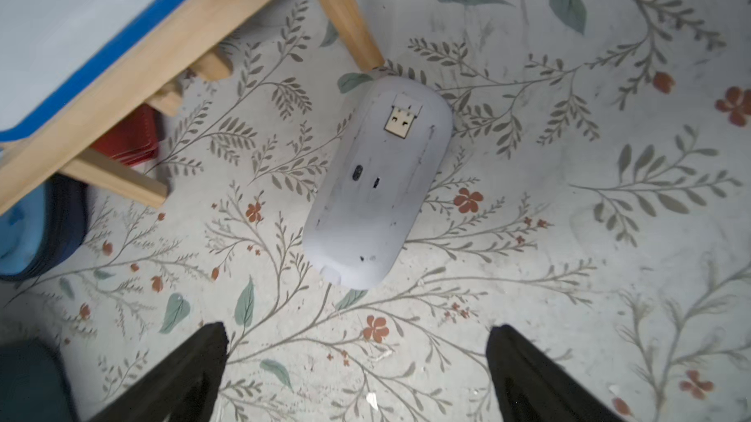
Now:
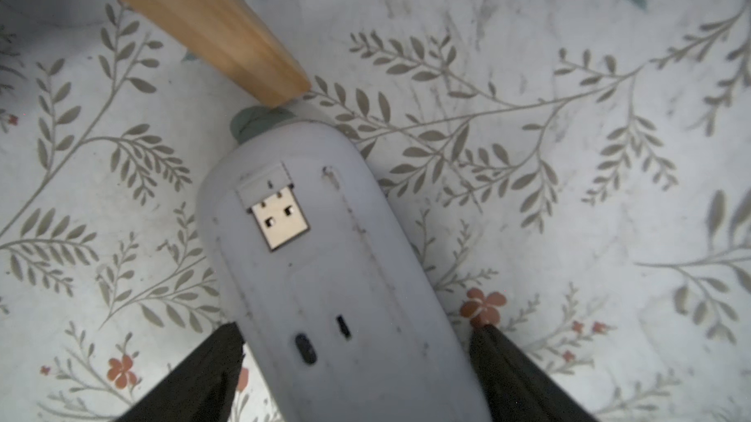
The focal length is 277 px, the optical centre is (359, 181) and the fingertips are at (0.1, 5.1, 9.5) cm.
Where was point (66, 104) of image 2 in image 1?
[256, 64]
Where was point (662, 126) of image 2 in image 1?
[591, 102]
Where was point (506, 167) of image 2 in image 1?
[491, 117]
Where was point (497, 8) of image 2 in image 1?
[494, 29]
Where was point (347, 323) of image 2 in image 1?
[379, 182]
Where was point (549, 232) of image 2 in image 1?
[514, 159]
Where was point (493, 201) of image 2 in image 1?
[480, 137]
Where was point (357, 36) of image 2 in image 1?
[413, 40]
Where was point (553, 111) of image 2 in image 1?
[522, 88]
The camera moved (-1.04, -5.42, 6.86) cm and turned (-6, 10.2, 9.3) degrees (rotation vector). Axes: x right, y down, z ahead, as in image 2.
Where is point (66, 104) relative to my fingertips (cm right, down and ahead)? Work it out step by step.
Match in image 1: (256, 64)
Lens distortion: small
Corrected for the turn = (256, 64) rotated by (6, -10.2, -9.3) degrees = (164, 40)
Disparity in x = 164 - 66 = 98 px
Pixels from centre = 164 - 359 = -195 px
Depth = (focal length * move right - pixels from centre * move ahead) / disparity = (277 * (-1.04) - (-195) * 6.86) / 98 = (-288.08 - (-1337.7)) / 98 = 1049.62 / 98 = 10.7 cm
Right of the camera: about -11.3 cm
Down from the camera: about -2.8 cm
From the fingertips = (right, down, depth) - fingertips = (-11.3, -2.8, 10.7) - (0.1, 5.1, 9.5) = (-11.4, -7.9, 1.2) cm
Would the fingertips close on that exact spot? no
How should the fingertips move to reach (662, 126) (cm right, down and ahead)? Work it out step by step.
Match in image 1: (591, 102)
Lens distortion: small
Corrected for the turn = (591, 102) rotated by (6, -10.2, -9.3) degrees = (508, 51)
Disparity in x = 508 - 662 = -154 px
Pixels from centre = 508 - 359 = 149 px
Depth = (focal length * move right - pixels from centre * move ahead) / disparity = (277 * (-1.04) - 149 * 6.86) / (-154) = (-288.08 - 1022.14) / (-154) = -1310.22 / (-154) = 8.5 cm
Right of the camera = (x - centre x) * depth / focal length = (662 - 359) * 8.5 / 277 = 9.3 cm
Down from the camera = (y - centre y) * depth / focal length = (126 - 181) * 8.5 / 277 = -1.7 cm
From the fingertips = (right, down, depth) - fingertips = (9.3, -1.7, 8.5) - (0.1, 5.1, 9.5) = (9.2, -6.8, -1.0) cm
Would the fingertips close on that exact spot? no
